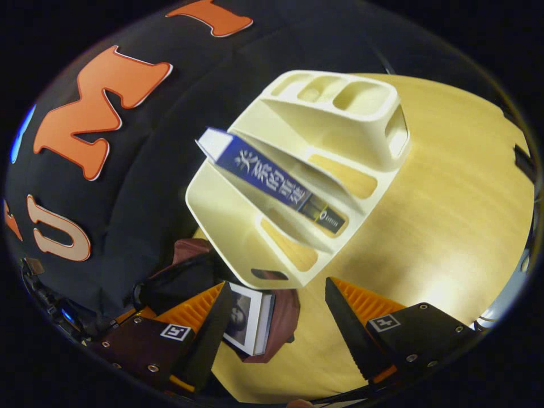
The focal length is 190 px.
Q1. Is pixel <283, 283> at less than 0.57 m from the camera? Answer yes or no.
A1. yes

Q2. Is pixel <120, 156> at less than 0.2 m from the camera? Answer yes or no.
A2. no

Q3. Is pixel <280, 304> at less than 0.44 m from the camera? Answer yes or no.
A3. yes

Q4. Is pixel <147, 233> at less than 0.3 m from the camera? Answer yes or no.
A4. no

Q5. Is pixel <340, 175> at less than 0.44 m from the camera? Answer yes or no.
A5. yes

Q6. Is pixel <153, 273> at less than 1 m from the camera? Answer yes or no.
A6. yes

